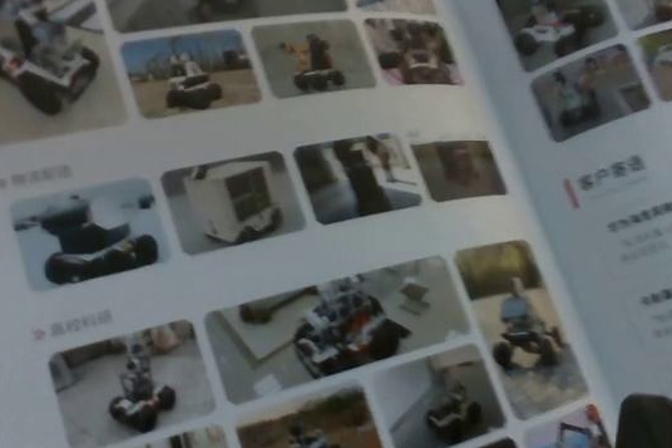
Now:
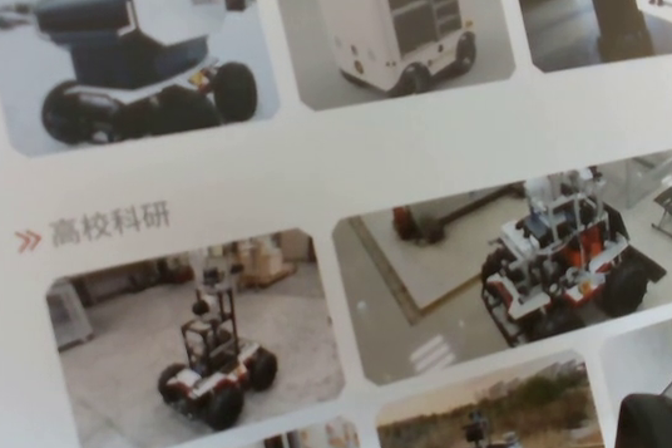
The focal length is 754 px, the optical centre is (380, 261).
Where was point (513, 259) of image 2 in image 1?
[313, 329]
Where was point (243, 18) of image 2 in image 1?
[149, 211]
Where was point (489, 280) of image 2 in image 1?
[299, 342]
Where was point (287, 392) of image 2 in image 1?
[182, 410]
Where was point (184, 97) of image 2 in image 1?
[119, 255]
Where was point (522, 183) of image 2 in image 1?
[315, 286]
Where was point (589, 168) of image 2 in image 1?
[356, 275]
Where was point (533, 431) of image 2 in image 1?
[333, 428]
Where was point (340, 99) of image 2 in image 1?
[205, 248]
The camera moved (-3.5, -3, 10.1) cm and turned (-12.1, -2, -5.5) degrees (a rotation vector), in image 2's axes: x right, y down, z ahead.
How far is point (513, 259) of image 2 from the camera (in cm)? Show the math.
Match in image 1: (313, 329)
Lens distortion: small
Without the rotation = (313, 329) rotated by (12.1, 2, 5.5) degrees = (341, 164)
Disparity in x = 341 − 513 = -172 px
Pixels from centre = 341 − 380 = -39 px
Depth = (focal length × move right − pixels from centre × move ahead) / disparity = (754 × (-3.5) − (-39) × 10.1) / (-172) = (-2639 − (-393.9)) / (-172) = -2245.1 / (-172) = 13.1 cm
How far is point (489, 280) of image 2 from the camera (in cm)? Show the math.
Match in image 1: (299, 342)
Lens distortion: small
Without the rotation = (299, 342) rotated by (12.1, 2, 5.5) degrees = (326, 176)
Disparity in x = 326 − 489 = -163 px
Pixels from centre = 326 − 380 = -54 px
Depth = (focal length × move right − pixels from centre × move ahead) / disparity = (754 × (-3.5) − (-54) × 10.1) / (-163) = (-2639 − (-545.4)) / (-163) = -2093.6 / (-163) = 12.8 cm
